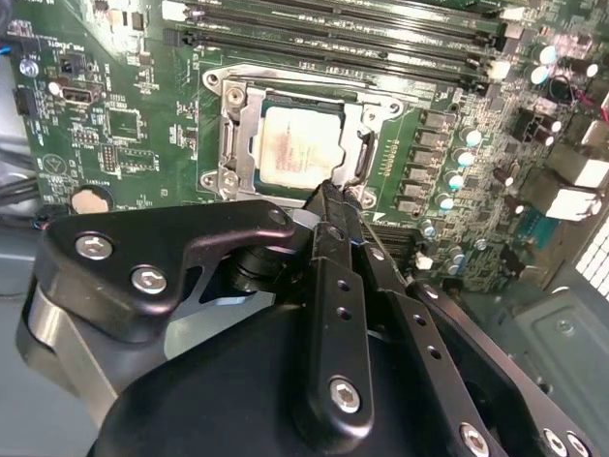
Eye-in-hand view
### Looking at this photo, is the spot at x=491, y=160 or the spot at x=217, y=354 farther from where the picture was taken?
the spot at x=491, y=160

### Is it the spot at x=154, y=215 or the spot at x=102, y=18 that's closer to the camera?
the spot at x=154, y=215

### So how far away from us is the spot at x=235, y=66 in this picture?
~7.3 inches

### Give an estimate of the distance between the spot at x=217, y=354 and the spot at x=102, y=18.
~7.0 inches

